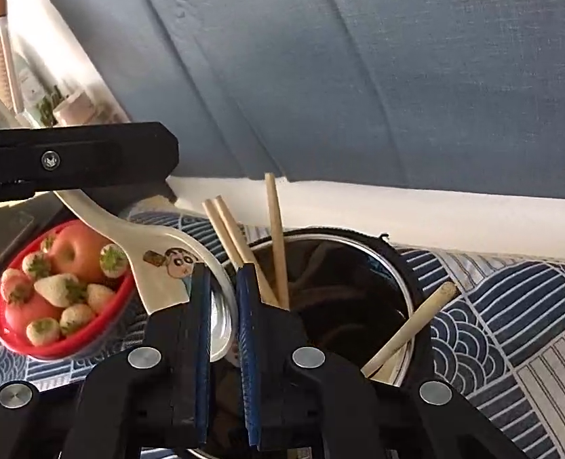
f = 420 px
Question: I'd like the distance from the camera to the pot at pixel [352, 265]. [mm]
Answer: 167

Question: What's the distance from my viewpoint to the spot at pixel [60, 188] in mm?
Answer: 101

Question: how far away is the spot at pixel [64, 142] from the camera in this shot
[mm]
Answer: 100

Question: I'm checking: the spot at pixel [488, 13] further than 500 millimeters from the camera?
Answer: No

